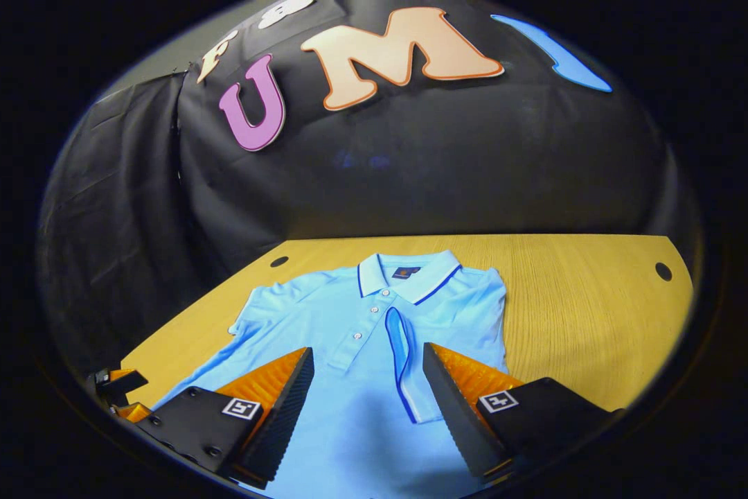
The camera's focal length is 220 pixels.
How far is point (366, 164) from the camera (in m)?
0.42
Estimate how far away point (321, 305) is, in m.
0.33
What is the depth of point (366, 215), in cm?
50.6
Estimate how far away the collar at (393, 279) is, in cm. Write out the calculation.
Real span: about 14.8 cm
Opposite edges: (358, 281), (450, 276)
Apparent span = sqrt((450 - 358)^2 + (281 - 276)^2) = 92 px
Distance = focal length * real span / apparent span = 220 * 14.8 / 92 = 35.4 cm
